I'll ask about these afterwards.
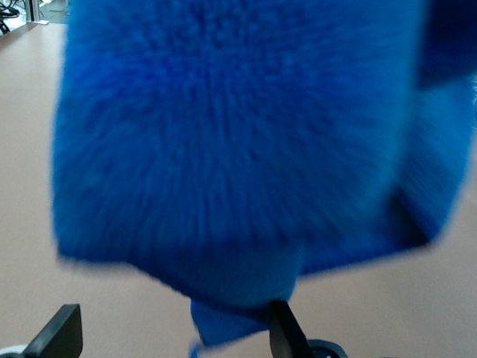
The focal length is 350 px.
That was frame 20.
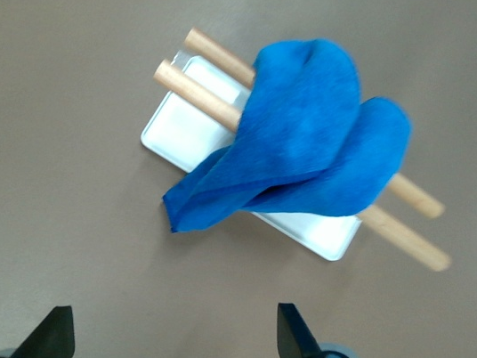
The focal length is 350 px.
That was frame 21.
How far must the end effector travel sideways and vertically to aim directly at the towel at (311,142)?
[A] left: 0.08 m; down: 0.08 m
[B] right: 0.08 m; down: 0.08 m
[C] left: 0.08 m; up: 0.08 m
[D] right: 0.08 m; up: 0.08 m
[D]
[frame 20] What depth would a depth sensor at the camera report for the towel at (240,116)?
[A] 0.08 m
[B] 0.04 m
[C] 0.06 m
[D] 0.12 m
[A]
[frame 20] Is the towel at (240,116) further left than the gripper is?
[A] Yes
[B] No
[B]
